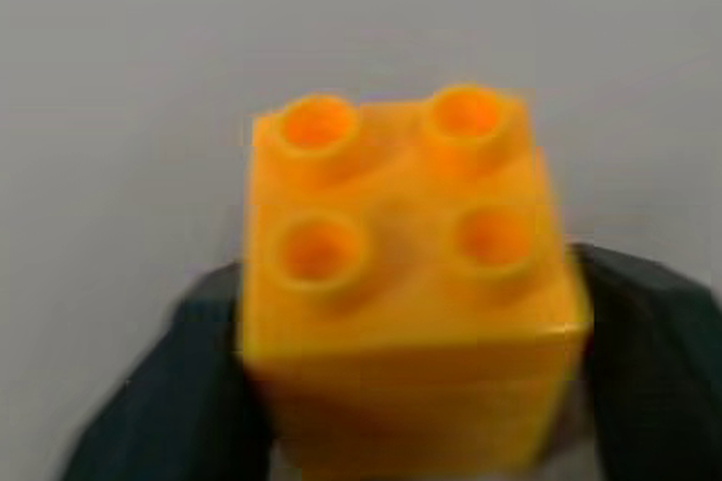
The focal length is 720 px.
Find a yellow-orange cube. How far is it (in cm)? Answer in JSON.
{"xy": [415, 317], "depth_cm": 7.1}
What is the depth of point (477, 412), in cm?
8.1
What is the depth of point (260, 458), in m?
0.075
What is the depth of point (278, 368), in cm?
7.0
